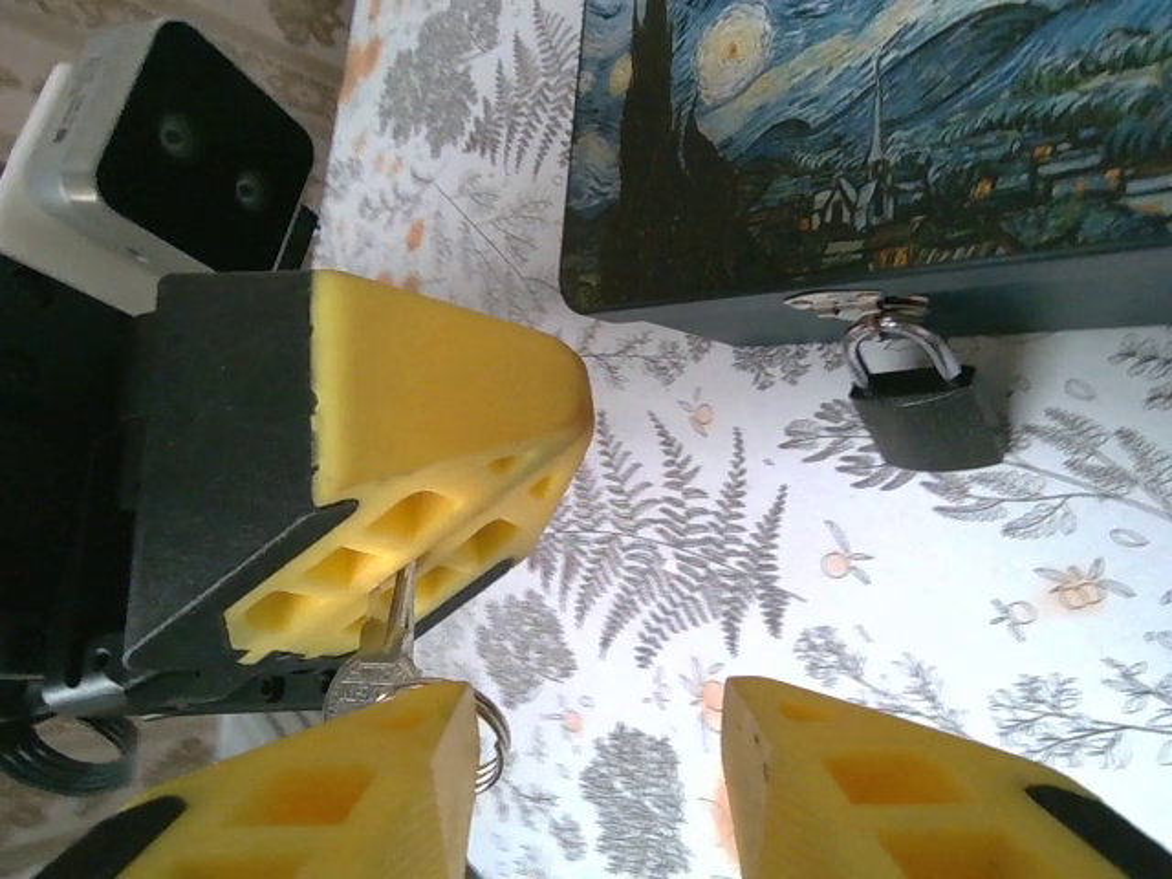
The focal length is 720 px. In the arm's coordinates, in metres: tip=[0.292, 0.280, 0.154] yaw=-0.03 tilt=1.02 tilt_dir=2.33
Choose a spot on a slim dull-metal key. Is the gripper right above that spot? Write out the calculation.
Slim dull-metal key: pixel (379, 669)
Going straight down, the gripper lands at: (1008, 641)
Error right in the image ≈ -0.040 m
Error up in the image ≈ 0.004 m
Image right, in the arm's axes = (cos(yaw), sin(yaw)) = (cos(-0.03), sin(-0.03)) = (1.000, -0.030)
Image up, in the arm's axes = (-sin(yaw), cos(yaw)) = (0.030, 1.000)
Move = error right × image right + error up × image up = -0.040 × (1.000, -0.030) + 0.004 × (0.030, 1.000) = (-0.040, 0.005) m
Target = tip + move = (0.292, 0.280) + (-0.040, 0.005) = (0.252, 0.285) m
Length of the move = √((-0.040)² + 0.005²) = 0.040 m
Lined up (within 0.02 m)? 0.040 ≥ 0.02, so no
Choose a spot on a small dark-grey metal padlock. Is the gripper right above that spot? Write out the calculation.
Small dark-grey metal padlock: pixel (929, 420)
Going straight down, the gripper lands at: (1008, 641)
Error right in the image ≈ -0.003 m
Error up in the image ≈ 0.055 m
Image right, in the arm's axes = (cos(yaw), sin(yaw)) = (cos(-0.03), sin(-0.03)) = (1.000, -0.030)
Image up, in the arm's axes = (-sin(yaw), cos(yaw)) = (0.030, 1.000)
Move = error right × image right + error up × image up = -0.003 × (1.000, -0.030) + 0.055 × (0.030, 1.000) = (-0.001, 0.055) m
Target = tip + move = (0.292, 0.280) + (-0.001, 0.055) = (0.291, 0.335) m
Length of the move = √((-0.001)² + 0.055²) = 0.055 m
Lined up (within 0.02 m)? 0.055 ≥ 0.02, so no
